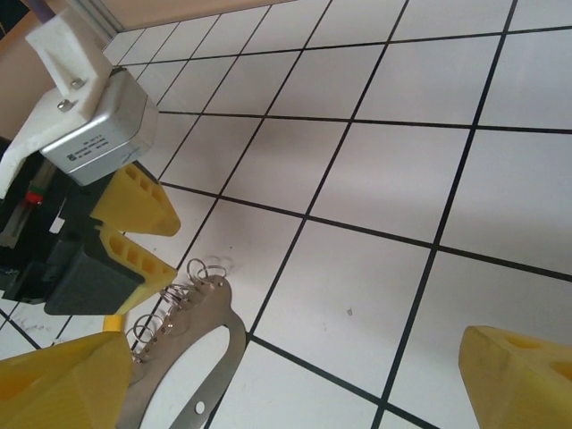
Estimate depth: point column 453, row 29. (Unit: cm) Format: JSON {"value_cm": 31.5}
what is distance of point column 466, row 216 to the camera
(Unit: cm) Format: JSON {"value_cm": 22.8}
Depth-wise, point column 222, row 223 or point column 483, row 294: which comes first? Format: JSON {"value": "point column 483, row 294"}
